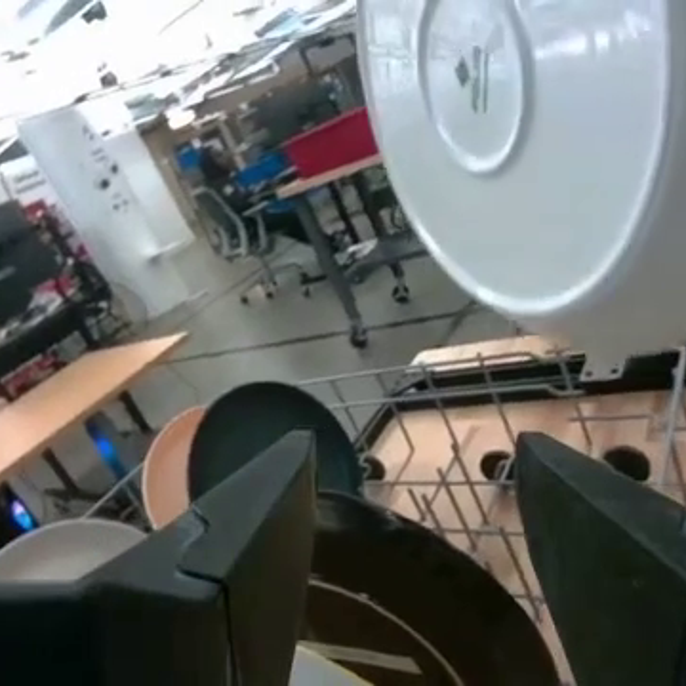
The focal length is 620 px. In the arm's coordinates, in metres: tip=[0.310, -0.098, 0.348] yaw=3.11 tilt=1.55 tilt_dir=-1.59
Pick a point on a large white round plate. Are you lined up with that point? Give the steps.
Large white round plate: pixel (612, 132)
Going straight down, the gripper lands: below the image
Error right in the image: about 0.078 m
Error up in the image: about 0.100 m
Image right, in the arm's axes = (cos(yaw), sin(yaw)) = (cos(3.11), sin(3.11)) = (-1.000, 0.032)
Image up, in the arm's axes = (-sin(yaw), cos(yaw)) = (-0.032, -1.000)
Move = error right * image right + error up * image up = 0.078 * (-1.000, 0.032) + 0.100 * (-0.032, -1.000) = (-0.081, -0.098) m
Goal = tip + move = (0.310, -0.098) + (-0.081, -0.098) = (0.229, -0.196) m
Length of the move = sqrt((-0.081)^2 + (-0.098)^2) = 0.127 m
Lined up (within 0.02 m)? 0.127 >= 0.02, so no
